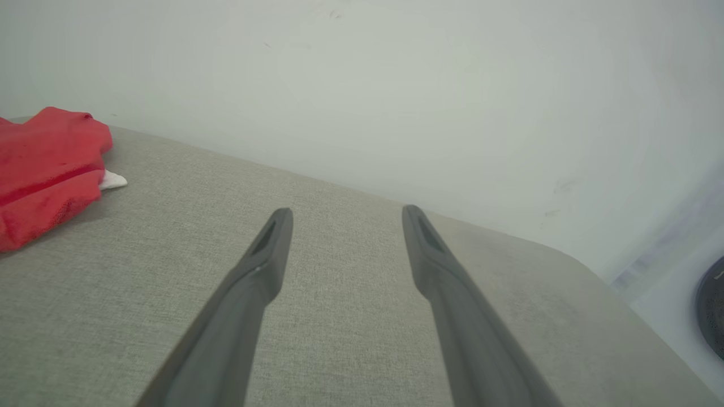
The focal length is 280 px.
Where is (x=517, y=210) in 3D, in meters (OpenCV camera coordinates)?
(0.447, 0.047, 0.788)

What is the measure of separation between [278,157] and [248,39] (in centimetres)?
24.0

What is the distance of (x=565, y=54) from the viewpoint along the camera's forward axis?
0.589 meters

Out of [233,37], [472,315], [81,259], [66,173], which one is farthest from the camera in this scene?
[233,37]

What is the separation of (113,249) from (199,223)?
0.240ft

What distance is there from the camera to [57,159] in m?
0.254

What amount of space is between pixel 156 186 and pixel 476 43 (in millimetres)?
611

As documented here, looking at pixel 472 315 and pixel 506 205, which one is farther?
pixel 506 205

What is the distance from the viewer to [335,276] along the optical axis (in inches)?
11.34

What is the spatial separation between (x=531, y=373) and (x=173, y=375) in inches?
2.74

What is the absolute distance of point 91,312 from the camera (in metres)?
0.180

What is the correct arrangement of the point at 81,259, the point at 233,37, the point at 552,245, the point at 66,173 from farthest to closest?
the point at 552,245
the point at 233,37
the point at 66,173
the point at 81,259

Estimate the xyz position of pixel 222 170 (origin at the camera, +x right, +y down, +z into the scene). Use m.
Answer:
(-0.198, -0.034, 0.391)

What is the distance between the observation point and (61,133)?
276mm

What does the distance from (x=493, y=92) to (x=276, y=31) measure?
18.56 inches

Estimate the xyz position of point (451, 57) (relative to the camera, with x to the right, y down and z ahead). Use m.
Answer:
(0.185, -0.282, 0.567)

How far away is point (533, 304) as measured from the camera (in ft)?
1.234

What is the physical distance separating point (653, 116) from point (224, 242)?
1023 mm

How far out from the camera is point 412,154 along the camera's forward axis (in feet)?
2.176

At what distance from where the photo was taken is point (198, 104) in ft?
1.829

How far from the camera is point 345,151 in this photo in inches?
25.26

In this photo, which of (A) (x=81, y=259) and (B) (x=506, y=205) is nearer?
(A) (x=81, y=259)

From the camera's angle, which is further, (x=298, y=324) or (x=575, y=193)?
(x=575, y=193)
